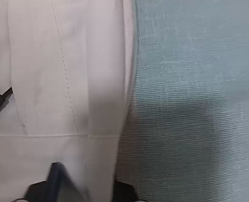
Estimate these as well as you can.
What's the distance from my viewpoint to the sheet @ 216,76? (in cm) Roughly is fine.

around 10 cm

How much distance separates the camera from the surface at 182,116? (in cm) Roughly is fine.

around 10 cm

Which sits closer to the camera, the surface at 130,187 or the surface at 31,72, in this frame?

the surface at 130,187

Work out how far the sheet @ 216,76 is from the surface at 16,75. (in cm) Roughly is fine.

around 12 cm

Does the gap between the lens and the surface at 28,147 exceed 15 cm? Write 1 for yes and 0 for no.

0

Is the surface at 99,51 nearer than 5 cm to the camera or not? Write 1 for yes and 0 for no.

0

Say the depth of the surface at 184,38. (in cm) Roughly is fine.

around 11 cm

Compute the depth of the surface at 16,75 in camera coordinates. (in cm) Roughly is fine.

around 11 cm

